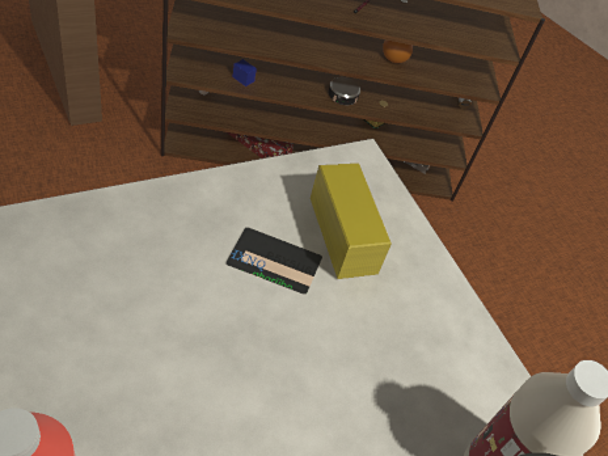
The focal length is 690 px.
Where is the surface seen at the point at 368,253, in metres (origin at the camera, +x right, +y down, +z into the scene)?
(0.065, 0.025, 0.680)

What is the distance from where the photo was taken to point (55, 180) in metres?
1.92

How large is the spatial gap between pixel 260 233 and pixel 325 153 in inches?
5.94

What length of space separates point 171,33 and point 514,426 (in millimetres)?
1474

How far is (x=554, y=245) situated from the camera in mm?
2090

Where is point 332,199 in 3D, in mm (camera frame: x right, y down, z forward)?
(29, -29, 699)

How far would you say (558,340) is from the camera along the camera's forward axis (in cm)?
186.0

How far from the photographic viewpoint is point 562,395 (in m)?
0.48

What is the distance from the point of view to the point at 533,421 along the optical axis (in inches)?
19.31

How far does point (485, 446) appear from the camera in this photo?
1.818 feet

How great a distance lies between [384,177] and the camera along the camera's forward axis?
812mm

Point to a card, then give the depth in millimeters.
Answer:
(274, 260), 706 millimeters

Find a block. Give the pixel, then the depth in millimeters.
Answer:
(349, 220), 684 millimeters

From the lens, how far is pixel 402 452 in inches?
23.47
